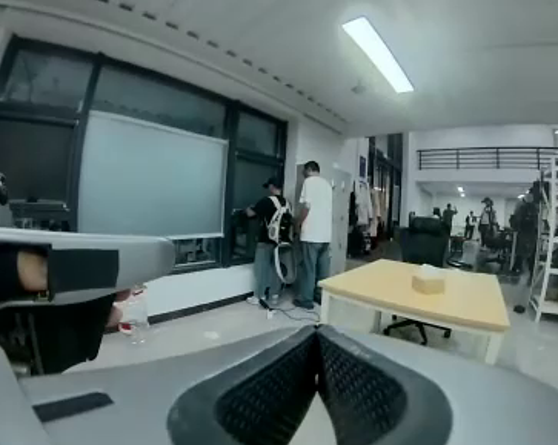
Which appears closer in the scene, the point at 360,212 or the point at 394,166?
the point at 360,212

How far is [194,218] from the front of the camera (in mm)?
2726

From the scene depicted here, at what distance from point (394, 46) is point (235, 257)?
2988mm

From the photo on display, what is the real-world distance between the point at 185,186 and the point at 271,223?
3.547 ft

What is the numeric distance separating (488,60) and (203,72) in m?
2.954

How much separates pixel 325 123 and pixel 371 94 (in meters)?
0.944

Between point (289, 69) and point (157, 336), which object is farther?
point (289, 69)

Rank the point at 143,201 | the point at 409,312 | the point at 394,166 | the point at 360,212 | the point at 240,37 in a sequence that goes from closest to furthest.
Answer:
the point at 409,312, the point at 240,37, the point at 143,201, the point at 360,212, the point at 394,166

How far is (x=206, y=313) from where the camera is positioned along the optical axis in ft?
8.075

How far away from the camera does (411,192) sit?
4.976 meters

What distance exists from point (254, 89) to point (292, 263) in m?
2.120

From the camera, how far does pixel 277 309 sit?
259.6cm

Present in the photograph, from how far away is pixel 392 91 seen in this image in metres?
2.519

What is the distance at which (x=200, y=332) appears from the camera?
2.094 meters

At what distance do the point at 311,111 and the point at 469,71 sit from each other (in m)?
2.181

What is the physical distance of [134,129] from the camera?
2192mm

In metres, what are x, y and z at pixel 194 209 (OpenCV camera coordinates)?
(-0.995, -0.147, 2.716)

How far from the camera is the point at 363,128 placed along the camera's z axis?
3.660 metres

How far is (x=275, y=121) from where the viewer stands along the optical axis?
3.327 metres

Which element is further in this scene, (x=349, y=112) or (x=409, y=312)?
(x=349, y=112)

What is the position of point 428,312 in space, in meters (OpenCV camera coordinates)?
(0.637, 0.407, 0.854)

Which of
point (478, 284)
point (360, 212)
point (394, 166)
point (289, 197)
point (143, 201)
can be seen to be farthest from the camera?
point (394, 166)

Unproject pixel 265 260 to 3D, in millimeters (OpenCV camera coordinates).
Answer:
(-160, 424, 2624)
